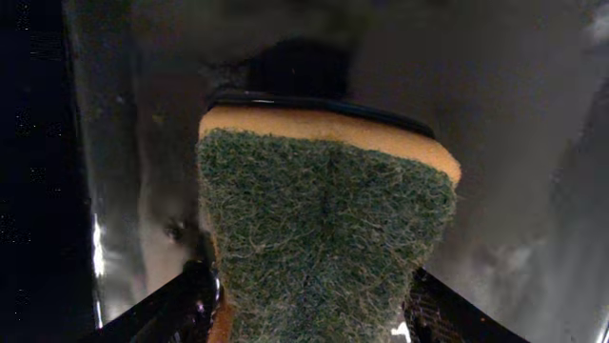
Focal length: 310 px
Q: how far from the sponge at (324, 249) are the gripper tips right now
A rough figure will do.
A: 2 centimetres from the fingertips.
